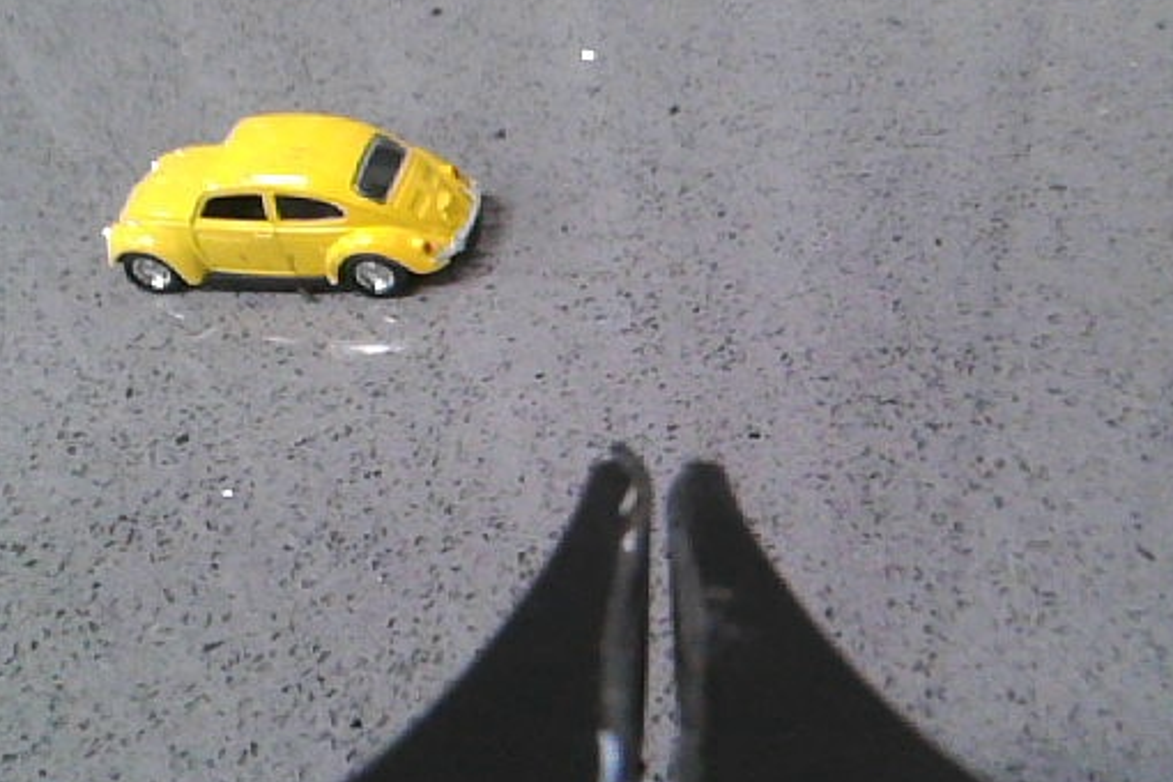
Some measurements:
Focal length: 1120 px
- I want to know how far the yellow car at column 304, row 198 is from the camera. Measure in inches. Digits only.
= 12.4
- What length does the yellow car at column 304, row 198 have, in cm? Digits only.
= 10.4
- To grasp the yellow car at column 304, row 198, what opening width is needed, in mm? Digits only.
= 48
